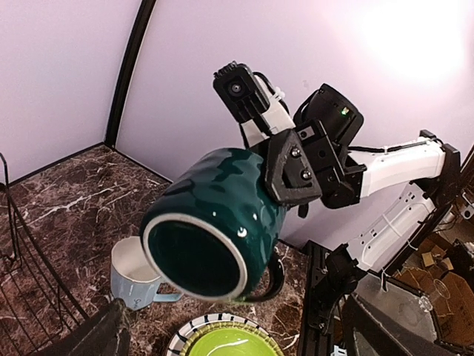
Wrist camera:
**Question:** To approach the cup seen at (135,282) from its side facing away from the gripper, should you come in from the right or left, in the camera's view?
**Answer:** Left

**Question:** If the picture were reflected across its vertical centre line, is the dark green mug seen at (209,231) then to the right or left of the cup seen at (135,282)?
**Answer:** Left

